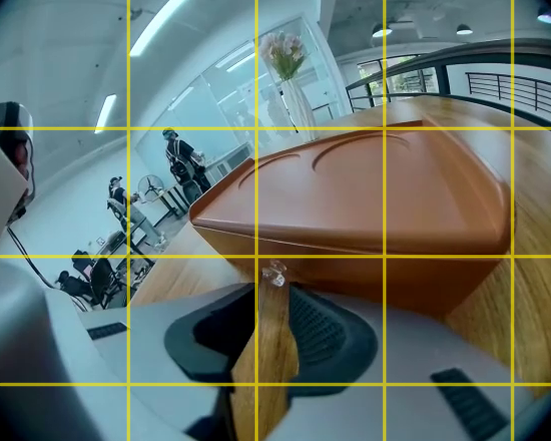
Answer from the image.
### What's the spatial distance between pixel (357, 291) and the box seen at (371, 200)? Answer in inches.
3.0 inches

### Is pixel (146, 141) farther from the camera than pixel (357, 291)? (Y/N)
Y

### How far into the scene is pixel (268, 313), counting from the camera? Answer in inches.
4.9 inches

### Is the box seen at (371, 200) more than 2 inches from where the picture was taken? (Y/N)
Y

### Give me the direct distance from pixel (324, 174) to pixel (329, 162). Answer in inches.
0.8 inches

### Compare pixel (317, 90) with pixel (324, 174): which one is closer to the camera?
pixel (324, 174)

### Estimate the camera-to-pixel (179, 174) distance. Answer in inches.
68.1 inches

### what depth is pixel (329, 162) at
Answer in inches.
4.7 inches

